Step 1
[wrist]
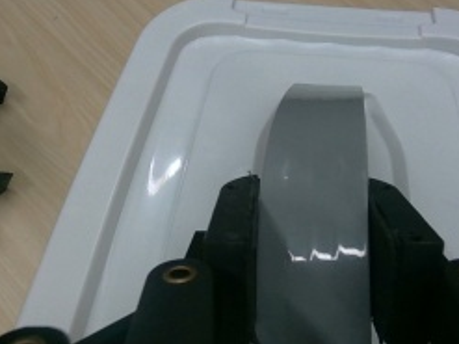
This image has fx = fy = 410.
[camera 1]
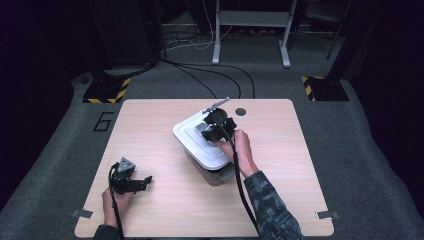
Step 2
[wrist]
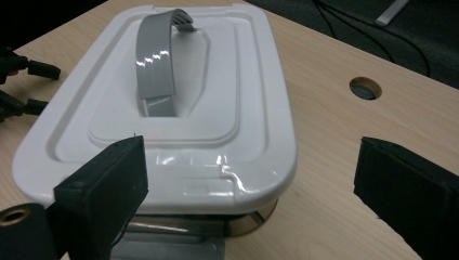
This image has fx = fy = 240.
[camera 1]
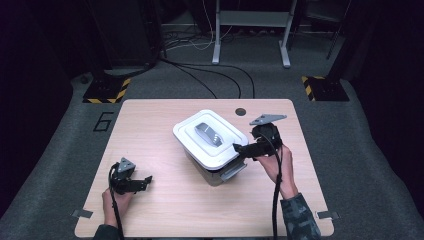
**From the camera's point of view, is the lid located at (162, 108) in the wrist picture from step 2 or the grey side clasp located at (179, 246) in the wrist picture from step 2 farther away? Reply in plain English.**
Of the pair the grey side clasp located at (179, 246) in the wrist picture from step 2 and the lid located at (162, 108) in the wrist picture from step 2, the one farther out is the grey side clasp.

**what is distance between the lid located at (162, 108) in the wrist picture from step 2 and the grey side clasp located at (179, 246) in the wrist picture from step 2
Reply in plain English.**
Measured in 3D, the distance from the lid located at (162, 108) in the wrist picture from step 2 to the grey side clasp located at (179, 246) in the wrist picture from step 2 is 15.9 cm.

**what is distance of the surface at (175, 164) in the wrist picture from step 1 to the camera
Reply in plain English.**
The estimated depth of the surface at (175, 164) in the wrist picture from step 1 from the camera is 14.8 cm.

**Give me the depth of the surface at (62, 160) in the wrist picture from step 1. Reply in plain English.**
The distance from the camera to the surface at (62, 160) in the wrist picture from step 1 is 31.7 cm.

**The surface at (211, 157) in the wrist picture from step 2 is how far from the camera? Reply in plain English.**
In camera coordinates, the surface at (211, 157) in the wrist picture from step 2 has a depth of 16.3 cm.

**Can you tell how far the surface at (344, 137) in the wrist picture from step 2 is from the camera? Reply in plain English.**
The distance between the lens and the surface at (344, 137) in the wrist picture from step 2 is 32.8 cm.

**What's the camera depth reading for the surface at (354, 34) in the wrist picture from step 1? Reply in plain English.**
From where the picture was taken, the surface at (354, 34) in the wrist picture from step 1 is about 17.3 cm away.

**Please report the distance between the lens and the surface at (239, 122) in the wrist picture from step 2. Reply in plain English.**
From the lens, the surface at (239, 122) in the wrist picture from step 2 is about 17.9 cm away.

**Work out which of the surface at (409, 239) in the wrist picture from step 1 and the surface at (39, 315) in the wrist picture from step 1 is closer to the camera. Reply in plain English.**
Checking the surface at (409, 239) in the wrist picture from step 1 against the surface at (39, 315) in the wrist picture from step 1, the one with less depth is the surface at (409, 239) in the wrist picture from step 1.

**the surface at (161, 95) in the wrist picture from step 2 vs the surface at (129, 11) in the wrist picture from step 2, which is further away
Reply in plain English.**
Of the surface at (161, 95) in the wrist picture from step 2 and the surface at (129, 11) in the wrist picture from step 2, the more distant from the viewpoint is the surface at (129, 11) in the wrist picture from step 2.

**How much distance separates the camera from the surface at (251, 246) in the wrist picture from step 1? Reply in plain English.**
Looking through the camera, the surface at (251, 246) in the wrist picture from step 1 is about 7.5 cm away.

